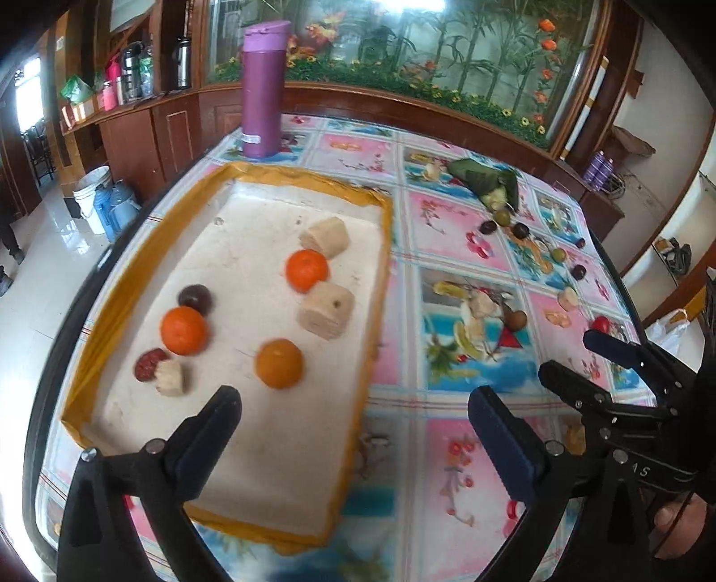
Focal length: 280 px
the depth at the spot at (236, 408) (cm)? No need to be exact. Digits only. 9
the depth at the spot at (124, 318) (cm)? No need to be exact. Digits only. 16
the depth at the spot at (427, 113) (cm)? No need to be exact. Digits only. 95
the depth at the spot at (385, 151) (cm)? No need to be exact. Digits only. 42
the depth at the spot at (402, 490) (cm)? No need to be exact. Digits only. 15
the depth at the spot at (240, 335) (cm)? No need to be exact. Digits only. 19
